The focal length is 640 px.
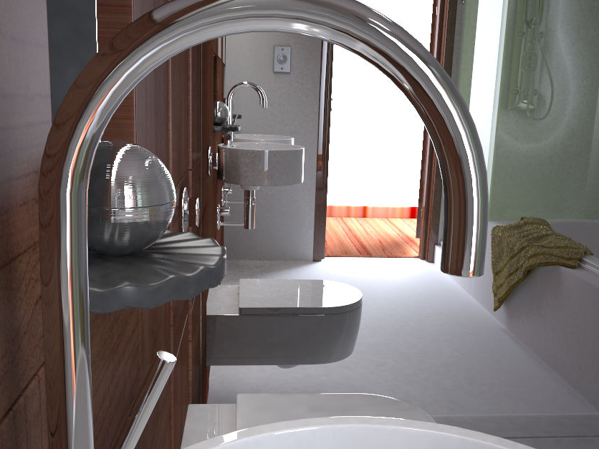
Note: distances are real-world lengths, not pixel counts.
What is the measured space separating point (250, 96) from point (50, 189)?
1.42 metres

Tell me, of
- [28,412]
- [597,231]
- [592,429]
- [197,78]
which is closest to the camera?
[28,412]

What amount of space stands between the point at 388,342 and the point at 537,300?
0.44 meters

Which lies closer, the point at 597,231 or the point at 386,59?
the point at 386,59

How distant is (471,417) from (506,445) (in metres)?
1.49

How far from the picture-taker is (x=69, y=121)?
25cm

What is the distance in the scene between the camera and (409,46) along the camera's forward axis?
0.25 meters

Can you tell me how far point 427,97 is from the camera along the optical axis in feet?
0.84

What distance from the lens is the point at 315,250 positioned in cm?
173

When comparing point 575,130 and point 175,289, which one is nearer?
point 175,289

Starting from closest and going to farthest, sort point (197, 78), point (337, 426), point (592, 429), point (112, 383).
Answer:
point (337, 426) → point (112, 383) → point (197, 78) → point (592, 429)

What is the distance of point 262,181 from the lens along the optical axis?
1.68 metres

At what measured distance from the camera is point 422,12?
1.63 meters

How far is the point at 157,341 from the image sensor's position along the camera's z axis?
3.09ft

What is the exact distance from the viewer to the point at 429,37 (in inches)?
64.6

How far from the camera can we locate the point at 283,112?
5.41 feet

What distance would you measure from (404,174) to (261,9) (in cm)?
150

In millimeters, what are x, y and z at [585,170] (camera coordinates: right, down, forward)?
(789, -149, 1749)

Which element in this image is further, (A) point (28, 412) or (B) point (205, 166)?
(B) point (205, 166)

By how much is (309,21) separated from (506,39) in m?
1.56

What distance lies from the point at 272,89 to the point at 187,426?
0.84m

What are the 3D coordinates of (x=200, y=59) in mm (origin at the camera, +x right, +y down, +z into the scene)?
(-248, -417, 1603)

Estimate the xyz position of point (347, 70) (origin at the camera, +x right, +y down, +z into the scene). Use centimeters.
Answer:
(12, -40, 164)
